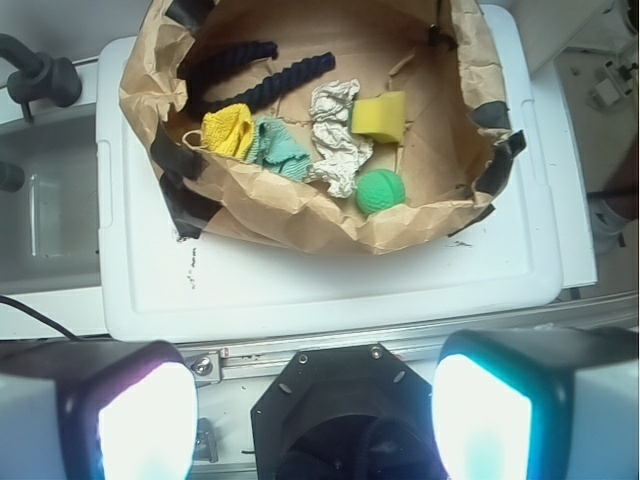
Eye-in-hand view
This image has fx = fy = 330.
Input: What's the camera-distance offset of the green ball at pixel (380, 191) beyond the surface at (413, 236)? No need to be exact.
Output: Close to 0.06 meters.
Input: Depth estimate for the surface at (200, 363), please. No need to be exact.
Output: About 0.28 meters from the camera.
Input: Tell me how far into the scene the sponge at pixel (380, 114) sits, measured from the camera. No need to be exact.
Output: Looks like 0.26 meters.
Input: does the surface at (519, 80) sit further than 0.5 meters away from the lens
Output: No
